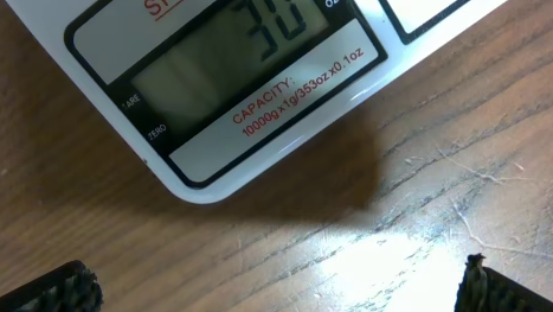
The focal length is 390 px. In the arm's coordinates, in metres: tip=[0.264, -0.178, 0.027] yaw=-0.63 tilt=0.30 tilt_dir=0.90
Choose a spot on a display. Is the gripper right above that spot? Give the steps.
Display: pixel (271, 20)
Spot straight below the gripper: (276, 234)
Error right in the image ~ -0.002 m
Error up in the image ~ 0.067 m
Image right, in the arm's axes = (cos(yaw), sin(yaw)) = (cos(-0.63), sin(-0.63)) = (0.808, -0.589)
Image up, in the arm's axes = (-sin(yaw), cos(yaw)) = (0.589, 0.808)
Move = error right * image right + error up * image up = -0.002 * (0.808, -0.589) + 0.067 * (0.589, 0.808) = (0.038, 0.055) m
Goal = tip + move = (0.264, -0.178) + (0.038, 0.055) = (0.302, -0.123) m
Distance to move = sqrt(0.038**2 + 0.055**2) = 0.067 m
Lined up (within 0.02 m)? 0.067 >= 0.02, so no
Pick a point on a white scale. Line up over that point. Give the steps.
White scale: pixel (224, 39)
Spot straight below the gripper: (276, 234)
Error right in the image ~ -0.014 m
Error up in the image ~ 0.062 m
Image right, in the arm's axes = (cos(yaw), sin(yaw)) = (cos(-0.63), sin(-0.63)) = (0.808, -0.589)
Image up, in the arm's axes = (-sin(yaw), cos(yaw)) = (0.589, 0.808)
Move = error right * image right + error up * image up = -0.014 * (0.808, -0.589) + 0.062 * (0.589, 0.808) = (0.025, 0.058) m
Goal = tip + move = (0.264, -0.178) + (0.025, 0.058) = (0.289, -0.120) m
Distance to move = sqrt(0.025**2 + 0.058**2) = 0.063 m
Already lined up (within 0.02 m)? 0.063 >= 0.02, so no
